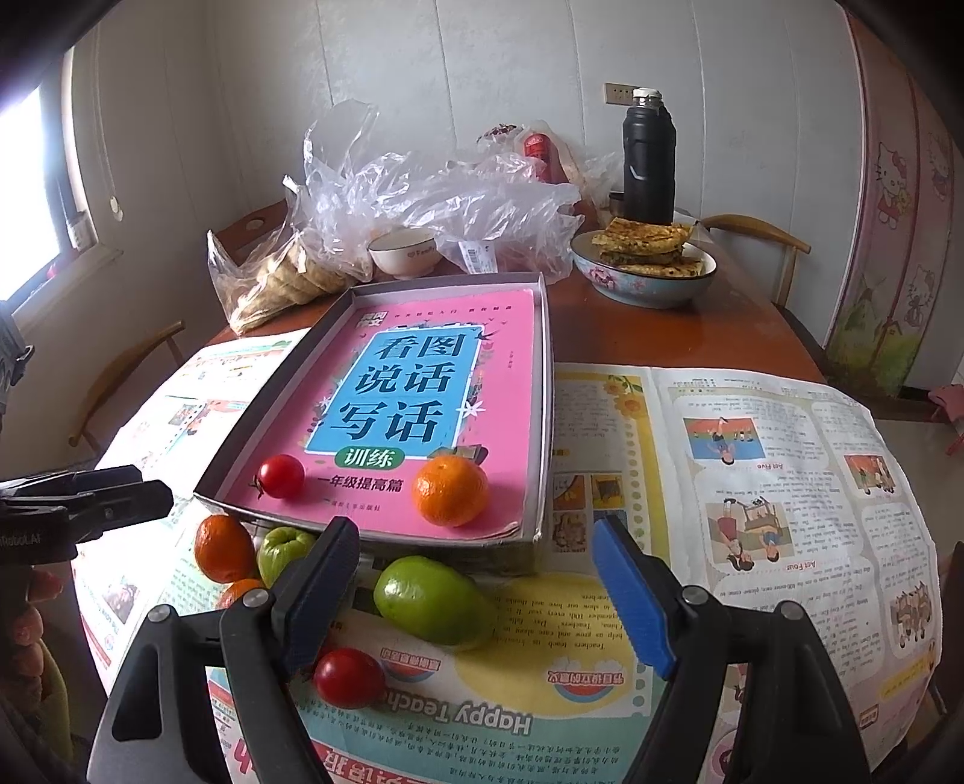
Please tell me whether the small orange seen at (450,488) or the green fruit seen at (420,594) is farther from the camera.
Between the small orange seen at (450,488) and the green fruit seen at (420,594), the one lying at greater depth is the small orange.
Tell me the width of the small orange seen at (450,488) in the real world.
The true width of the small orange seen at (450,488) is 38 mm.
